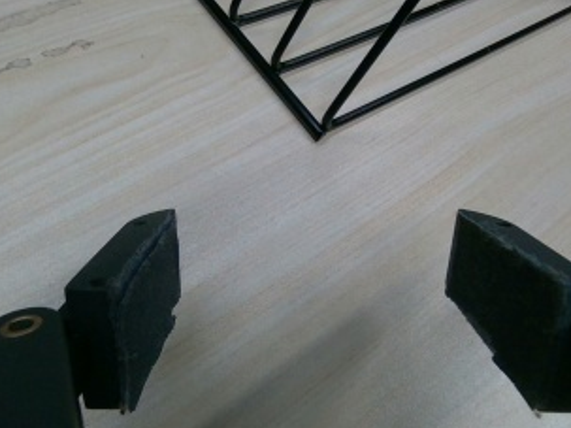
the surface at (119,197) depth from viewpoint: 13.1 centimeters
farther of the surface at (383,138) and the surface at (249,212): the surface at (383,138)
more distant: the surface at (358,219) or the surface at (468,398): the surface at (358,219)
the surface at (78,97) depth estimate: 14.5 centimeters
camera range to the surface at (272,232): 13.2 centimeters
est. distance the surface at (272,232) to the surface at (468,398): 7.5 centimeters
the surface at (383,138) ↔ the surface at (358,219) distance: 3.7 centimeters
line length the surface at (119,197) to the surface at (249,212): 4.2 centimeters
